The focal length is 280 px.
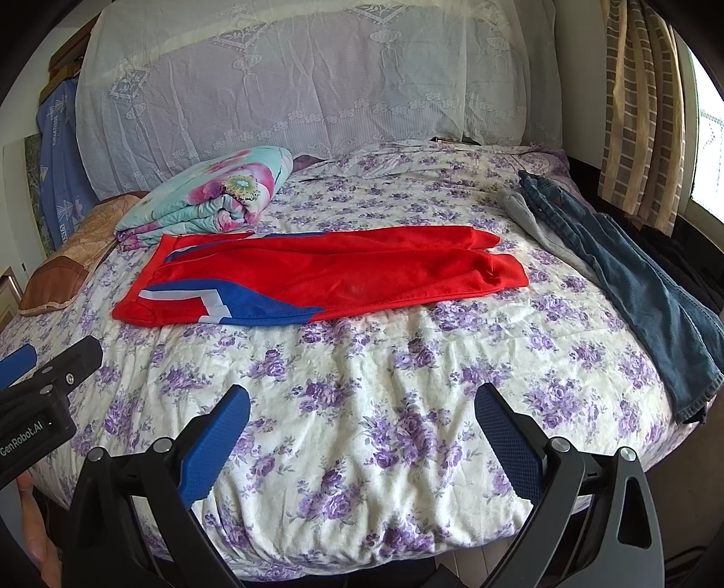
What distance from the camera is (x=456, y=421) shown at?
0.215 meters

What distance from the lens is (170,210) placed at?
0.503 metres

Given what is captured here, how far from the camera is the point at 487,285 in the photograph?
1.151ft

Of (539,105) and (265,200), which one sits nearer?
(265,200)

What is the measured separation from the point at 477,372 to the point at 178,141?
42.66 inches

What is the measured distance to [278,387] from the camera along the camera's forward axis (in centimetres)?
26.0

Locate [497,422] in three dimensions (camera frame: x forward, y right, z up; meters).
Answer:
(0.088, 0.049, -0.042)

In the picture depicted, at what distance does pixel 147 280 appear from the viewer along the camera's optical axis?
38.9 cm

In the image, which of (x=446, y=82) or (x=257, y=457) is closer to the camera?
(x=257, y=457)

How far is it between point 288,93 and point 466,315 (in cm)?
85.2

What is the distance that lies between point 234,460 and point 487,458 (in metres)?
0.207

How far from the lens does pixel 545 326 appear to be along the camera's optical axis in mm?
303

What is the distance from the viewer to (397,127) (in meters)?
0.743

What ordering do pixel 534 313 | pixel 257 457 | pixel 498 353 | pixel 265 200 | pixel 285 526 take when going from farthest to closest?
pixel 265 200 > pixel 534 313 > pixel 498 353 > pixel 257 457 > pixel 285 526

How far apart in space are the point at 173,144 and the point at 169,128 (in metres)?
0.071

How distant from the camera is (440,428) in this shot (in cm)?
21.5

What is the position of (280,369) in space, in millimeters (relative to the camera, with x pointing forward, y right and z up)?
(280, -88, -64)

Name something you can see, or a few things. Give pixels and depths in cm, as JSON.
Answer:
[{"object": "grey garment", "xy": [534, 221], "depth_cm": 48.9}]
